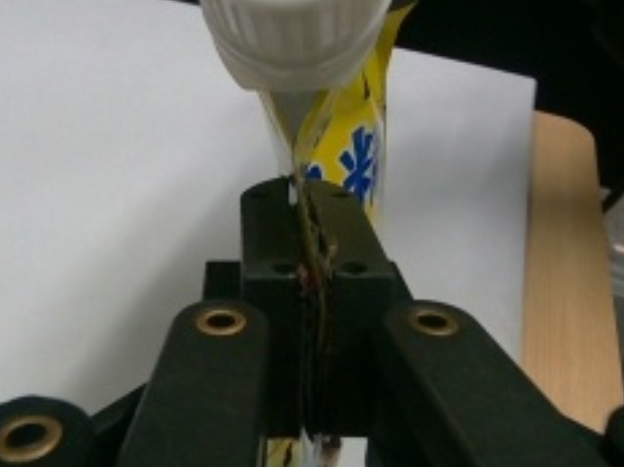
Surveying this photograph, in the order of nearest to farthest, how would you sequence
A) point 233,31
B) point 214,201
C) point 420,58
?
point 233,31
point 214,201
point 420,58

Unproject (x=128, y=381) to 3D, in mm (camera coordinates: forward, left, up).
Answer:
(227, 73, -59)

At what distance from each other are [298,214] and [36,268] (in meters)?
0.206

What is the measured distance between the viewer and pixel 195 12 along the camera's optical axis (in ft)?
1.717

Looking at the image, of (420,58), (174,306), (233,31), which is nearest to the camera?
(233,31)

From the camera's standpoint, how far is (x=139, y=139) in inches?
14.01

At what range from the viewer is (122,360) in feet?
0.770

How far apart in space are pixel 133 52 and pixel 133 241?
0.222 m

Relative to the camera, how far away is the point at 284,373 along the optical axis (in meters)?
0.083

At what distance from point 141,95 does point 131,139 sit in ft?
0.184

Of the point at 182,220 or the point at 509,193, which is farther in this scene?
the point at 509,193

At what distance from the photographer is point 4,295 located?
248mm

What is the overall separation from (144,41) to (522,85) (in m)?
0.306

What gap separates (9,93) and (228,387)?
0.385 metres

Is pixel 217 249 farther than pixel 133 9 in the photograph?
No

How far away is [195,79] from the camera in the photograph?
1.394 feet

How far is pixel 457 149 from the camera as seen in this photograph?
15.74 inches

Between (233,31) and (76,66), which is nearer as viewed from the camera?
(233,31)

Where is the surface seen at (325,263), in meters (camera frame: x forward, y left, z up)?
(0.088, -0.002, -0.004)

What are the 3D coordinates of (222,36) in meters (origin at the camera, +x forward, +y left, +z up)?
(0.088, 0.014, 0.030)

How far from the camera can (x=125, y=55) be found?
440 mm

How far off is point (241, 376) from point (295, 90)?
4.9cm

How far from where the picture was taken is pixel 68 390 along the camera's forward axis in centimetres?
22.0
